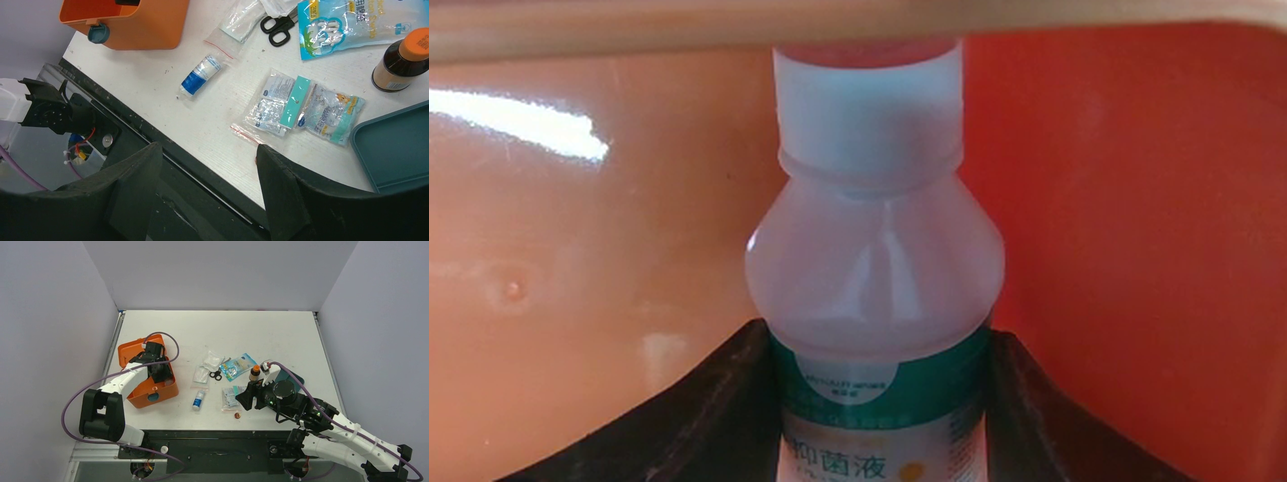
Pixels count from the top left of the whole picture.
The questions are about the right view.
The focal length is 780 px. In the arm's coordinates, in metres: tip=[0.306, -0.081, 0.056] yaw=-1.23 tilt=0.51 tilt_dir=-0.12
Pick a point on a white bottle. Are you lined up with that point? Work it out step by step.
White bottle: pixel (872, 245)
Spot straight below the gripper: (883, 342)
Offset right in the image ≈ -0.007 m
Offset up in the image ≈ 0.034 m
Image right, in the arm's axes = (cos(yaw), sin(yaw)) = (cos(-1.23), sin(-1.23)) = (0.334, -0.942)
Image up, in the arm's axes = (-sin(yaw), cos(yaw)) = (0.942, 0.334)
Move = offset right × image right + offset up × image up = -0.007 × (0.334, -0.942) + 0.034 × (0.942, 0.334) = (0.030, 0.018) m
Goal = tip + move = (0.306, -0.081) + (0.030, 0.018) = (0.336, -0.063) m
Distance to move = √(0.030² + 0.018²) = 0.035 m
Lined up (within 0.02 m)? 0.035 ≥ 0.02, so no
